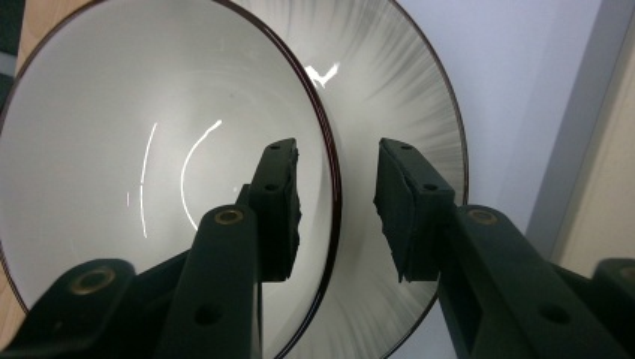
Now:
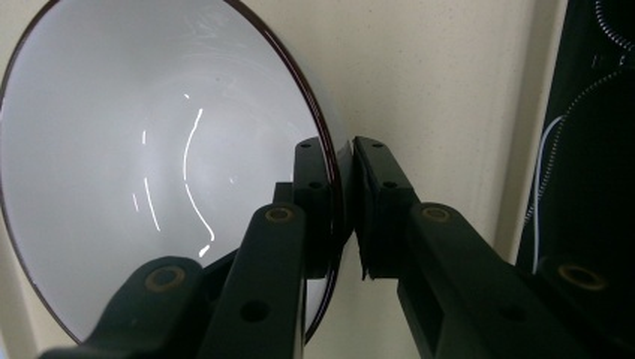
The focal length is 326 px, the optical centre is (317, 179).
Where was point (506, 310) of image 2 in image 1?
on the gripper
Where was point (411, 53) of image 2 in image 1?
out of view
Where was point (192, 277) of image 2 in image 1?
on the gripper
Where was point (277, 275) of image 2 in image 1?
on the gripper
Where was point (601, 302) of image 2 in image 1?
on the gripper
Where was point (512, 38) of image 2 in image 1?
out of view
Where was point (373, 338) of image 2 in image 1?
out of view
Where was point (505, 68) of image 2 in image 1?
out of view
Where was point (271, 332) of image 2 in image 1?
on the gripper
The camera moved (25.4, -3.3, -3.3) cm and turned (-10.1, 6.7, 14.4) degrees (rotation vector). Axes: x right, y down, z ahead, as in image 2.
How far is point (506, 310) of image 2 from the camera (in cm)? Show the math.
In image 1: it moves with the camera, so can't triangulate
Depth by eye ≈ 5.1 cm
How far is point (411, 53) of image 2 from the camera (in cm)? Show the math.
In image 1: out of view, so can't triangulate
Depth by eye ≈ 13.4 cm
